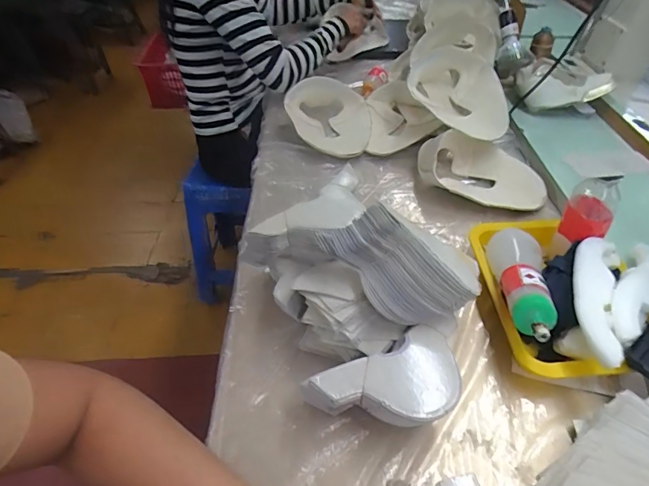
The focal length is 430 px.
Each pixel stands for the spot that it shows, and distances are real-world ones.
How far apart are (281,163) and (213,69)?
14.75 inches

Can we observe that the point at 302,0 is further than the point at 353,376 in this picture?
Yes

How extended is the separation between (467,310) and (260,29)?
74.7 centimetres

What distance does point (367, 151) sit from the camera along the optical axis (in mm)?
834

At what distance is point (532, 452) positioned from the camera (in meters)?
0.42

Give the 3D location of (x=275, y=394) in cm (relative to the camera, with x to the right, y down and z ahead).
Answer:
(-5.5, 17.1, 49.0)

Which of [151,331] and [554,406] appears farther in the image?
[151,331]

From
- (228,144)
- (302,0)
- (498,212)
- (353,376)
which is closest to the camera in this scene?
(353,376)

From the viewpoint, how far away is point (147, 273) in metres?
1.62

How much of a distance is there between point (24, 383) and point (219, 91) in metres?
0.92

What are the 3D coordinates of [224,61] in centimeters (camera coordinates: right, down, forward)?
(-22.8, -42.1, 101.5)

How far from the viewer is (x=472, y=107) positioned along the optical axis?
83.6cm

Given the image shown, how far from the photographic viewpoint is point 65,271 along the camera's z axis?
1.64 metres

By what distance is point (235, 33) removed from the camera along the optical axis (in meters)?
0.93

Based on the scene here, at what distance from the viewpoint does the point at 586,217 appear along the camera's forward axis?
526 mm

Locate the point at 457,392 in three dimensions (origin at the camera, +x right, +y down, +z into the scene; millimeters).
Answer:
(131, 147, 408)

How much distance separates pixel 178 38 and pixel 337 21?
1.222ft

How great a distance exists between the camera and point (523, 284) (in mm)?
471

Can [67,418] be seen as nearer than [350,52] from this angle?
Yes

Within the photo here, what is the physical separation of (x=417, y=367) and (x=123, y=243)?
164.0cm

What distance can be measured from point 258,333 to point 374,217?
227mm

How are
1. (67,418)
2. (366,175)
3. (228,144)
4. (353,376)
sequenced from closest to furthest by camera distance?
(67,418)
(353,376)
(366,175)
(228,144)

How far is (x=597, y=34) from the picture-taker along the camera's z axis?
3.280ft
